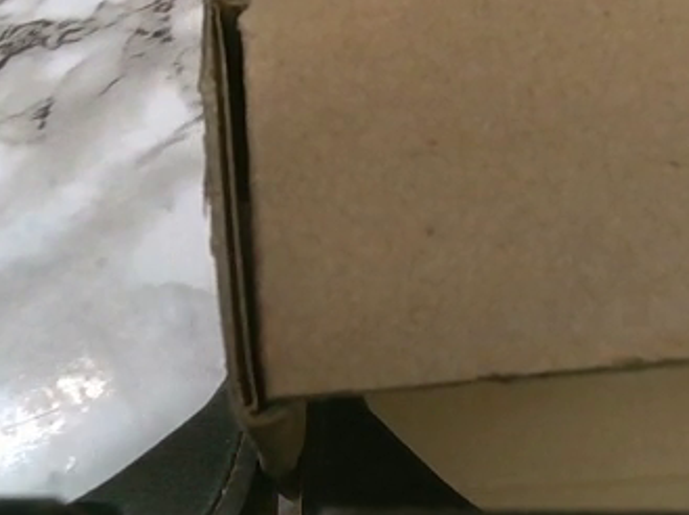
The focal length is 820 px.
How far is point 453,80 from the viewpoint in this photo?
78mm

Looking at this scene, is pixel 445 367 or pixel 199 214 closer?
pixel 445 367

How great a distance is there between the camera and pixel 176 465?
8.9 centimetres

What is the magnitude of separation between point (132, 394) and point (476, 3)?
0.134 meters

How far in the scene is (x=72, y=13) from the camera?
0.654ft

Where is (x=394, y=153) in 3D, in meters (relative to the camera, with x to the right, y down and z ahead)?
(0.005, -0.010, 0.077)

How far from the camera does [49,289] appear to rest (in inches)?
7.33

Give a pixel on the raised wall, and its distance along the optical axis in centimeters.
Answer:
(599, 162), 7.7 centimeters

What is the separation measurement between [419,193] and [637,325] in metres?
0.023

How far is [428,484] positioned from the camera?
0.083m

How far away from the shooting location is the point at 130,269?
19.1 centimetres

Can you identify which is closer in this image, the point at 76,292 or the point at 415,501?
the point at 415,501

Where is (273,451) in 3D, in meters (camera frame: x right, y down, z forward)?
(-0.008, 0.021, 0.089)

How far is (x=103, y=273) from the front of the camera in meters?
0.189

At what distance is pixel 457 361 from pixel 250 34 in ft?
0.121

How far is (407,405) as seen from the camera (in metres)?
0.184
